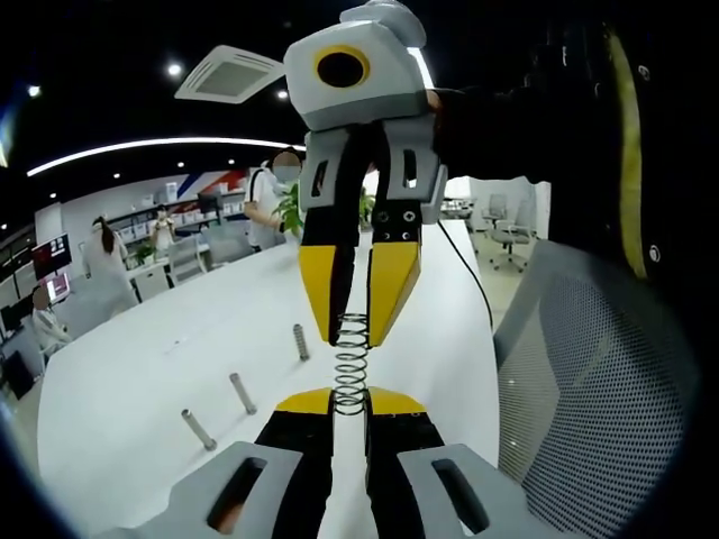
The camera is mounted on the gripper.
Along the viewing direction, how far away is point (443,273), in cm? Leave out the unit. 63
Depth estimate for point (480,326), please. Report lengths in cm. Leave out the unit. 35
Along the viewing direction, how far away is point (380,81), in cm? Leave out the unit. 9
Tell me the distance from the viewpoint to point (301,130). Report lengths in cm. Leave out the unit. 459
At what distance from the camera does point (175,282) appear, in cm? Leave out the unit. 234
